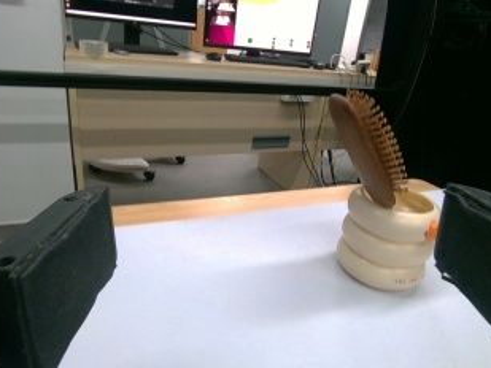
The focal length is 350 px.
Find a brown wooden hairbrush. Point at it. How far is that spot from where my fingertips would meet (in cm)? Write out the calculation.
Where the fingertips would meet: pixel (267, 200), depth ≈ 11.4 cm
Brown wooden hairbrush: pixel (364, 129), depth ≈ 32.2 cm
Ahead = object depth - fingertip depth = 32.2 - 11.4 = 20.8 cm
Right of the fingertips ≈ 10.9 cm
Down from the fingertips ≈ -5.3 cm
Straight-line distance = sqrt(ahead^2 + right^2 + down^2) = sqrt(20.8^2 + 10.9^2 + (-5.3)^2) = 24.1 cm
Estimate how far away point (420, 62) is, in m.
1.416
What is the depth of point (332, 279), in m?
0.402
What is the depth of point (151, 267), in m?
0.388
